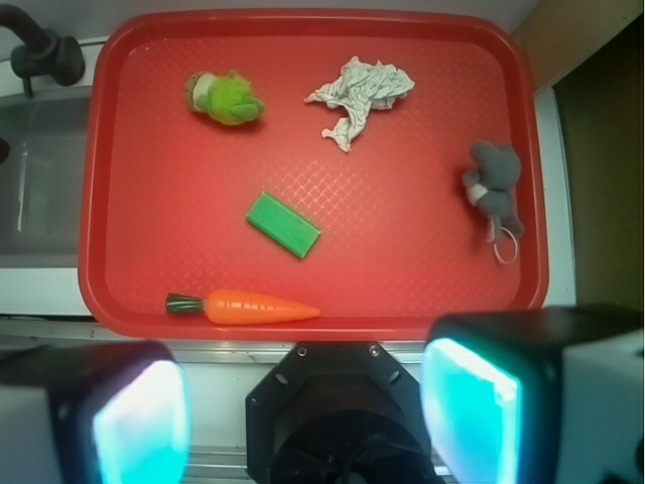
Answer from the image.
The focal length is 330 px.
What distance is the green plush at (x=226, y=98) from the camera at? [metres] 0.271 m.
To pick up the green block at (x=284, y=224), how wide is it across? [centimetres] 2.9 cm.
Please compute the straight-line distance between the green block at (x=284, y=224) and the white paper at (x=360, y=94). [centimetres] 12.9 cm.
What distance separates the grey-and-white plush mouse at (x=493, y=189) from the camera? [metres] 0.269 m.
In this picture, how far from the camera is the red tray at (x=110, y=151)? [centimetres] 30.0 cm.
